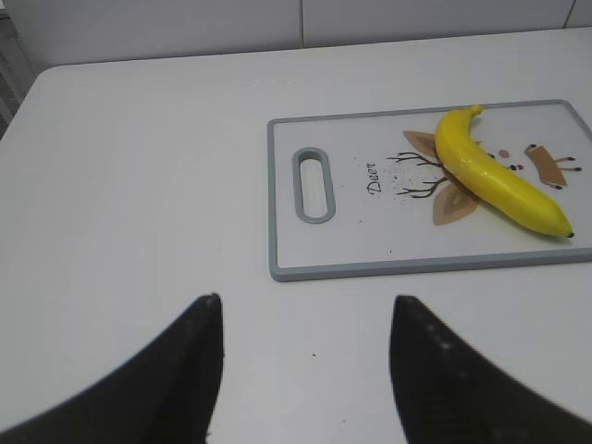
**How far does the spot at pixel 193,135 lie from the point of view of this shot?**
550 mm

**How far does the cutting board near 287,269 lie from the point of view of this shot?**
410 mm

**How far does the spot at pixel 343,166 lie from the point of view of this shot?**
500 mm

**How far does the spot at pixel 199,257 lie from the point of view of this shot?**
431 mm

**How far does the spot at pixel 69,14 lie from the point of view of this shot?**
619 mm

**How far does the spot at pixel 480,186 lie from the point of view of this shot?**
441 mm

